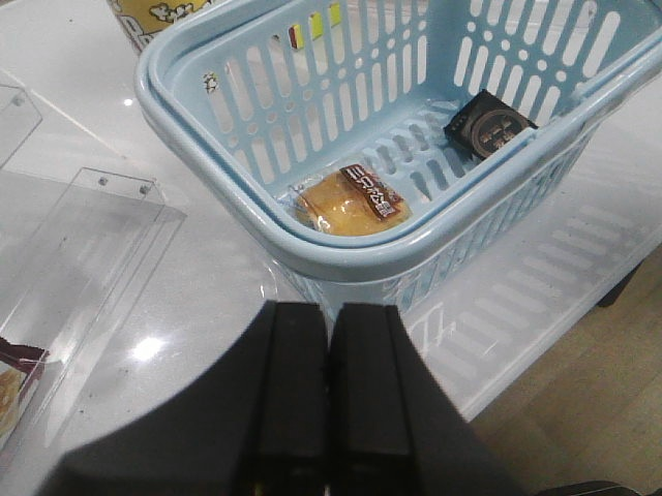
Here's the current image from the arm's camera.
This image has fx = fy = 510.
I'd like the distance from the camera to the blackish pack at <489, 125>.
46.2 centimetres

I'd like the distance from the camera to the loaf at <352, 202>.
40.2 centimetres

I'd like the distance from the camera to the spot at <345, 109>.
46.5 centimetres

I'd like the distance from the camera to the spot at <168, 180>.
51.0 centimetres

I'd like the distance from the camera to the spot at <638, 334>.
118.9 centimetres

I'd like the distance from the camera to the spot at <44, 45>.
65.4 centimetres

